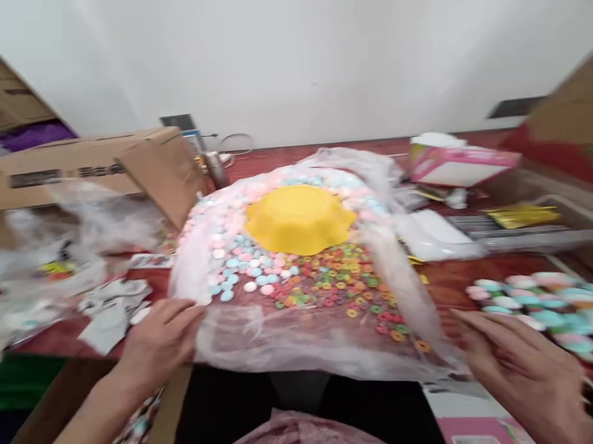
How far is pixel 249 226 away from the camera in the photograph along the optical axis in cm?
42.2

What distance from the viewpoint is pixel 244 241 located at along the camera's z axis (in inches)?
17.48

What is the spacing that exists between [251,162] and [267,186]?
1.826 ft

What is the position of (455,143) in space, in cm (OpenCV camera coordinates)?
(46.9, -31.1, 66.3)

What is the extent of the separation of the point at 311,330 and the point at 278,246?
20.0 centimetres

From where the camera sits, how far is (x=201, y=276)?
1.163ft

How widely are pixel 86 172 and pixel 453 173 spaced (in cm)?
112.1

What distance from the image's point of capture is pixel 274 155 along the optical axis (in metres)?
1.068

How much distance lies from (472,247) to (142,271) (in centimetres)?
73.5

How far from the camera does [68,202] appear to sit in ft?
1.126

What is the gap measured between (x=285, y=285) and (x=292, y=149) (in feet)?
3.558

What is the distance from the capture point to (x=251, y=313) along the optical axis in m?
0.349

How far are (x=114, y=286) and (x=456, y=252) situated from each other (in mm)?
698

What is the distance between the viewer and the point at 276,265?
421 mm

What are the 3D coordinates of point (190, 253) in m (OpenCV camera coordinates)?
(-0.226, 0.088, 0.382)

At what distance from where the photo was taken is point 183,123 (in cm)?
97.2

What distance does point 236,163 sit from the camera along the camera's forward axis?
3.146 ft

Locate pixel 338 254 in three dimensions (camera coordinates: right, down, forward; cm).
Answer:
(8.5, 9.0, 42.1)
